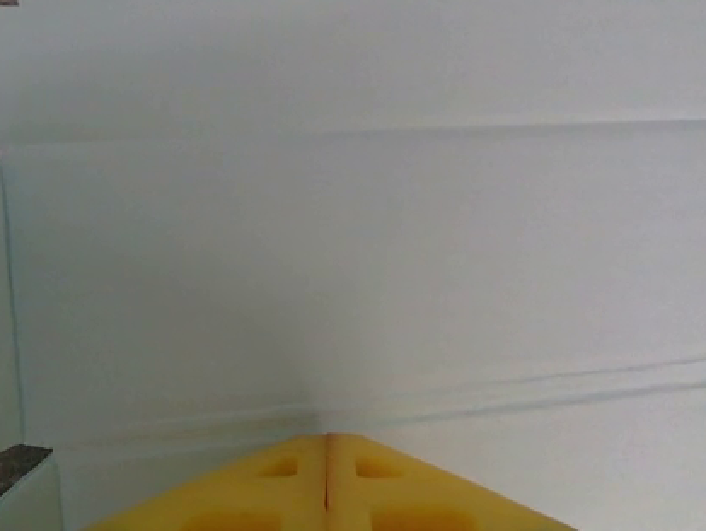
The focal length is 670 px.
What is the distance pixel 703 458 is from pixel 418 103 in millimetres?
74

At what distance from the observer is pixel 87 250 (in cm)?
8.6

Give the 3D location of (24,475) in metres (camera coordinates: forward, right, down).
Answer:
(0.088, -0.044, 0.028)

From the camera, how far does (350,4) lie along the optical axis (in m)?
0.092

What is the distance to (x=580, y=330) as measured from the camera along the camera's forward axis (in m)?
0.105

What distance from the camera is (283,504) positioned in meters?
0.072

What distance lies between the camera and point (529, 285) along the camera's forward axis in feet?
0.337

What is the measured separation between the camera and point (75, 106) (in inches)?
3.27

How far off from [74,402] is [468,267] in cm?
5.8

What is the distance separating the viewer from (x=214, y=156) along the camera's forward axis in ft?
0.289

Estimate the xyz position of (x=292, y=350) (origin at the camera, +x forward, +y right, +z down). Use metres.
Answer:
(0.094, -0.008, 0.012)

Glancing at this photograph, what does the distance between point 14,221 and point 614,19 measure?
0.091 meters

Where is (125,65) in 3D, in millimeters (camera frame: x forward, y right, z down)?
(84, -30, -26)

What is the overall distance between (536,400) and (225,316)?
0.049 metres

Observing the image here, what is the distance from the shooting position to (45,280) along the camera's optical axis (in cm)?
8.5

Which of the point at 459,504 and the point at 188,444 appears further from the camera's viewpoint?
the point at 188,444

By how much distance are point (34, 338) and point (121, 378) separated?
1.2 cm

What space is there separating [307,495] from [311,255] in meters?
0.032

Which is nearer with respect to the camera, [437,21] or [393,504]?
[393,504]

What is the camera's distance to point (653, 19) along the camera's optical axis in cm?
10.3
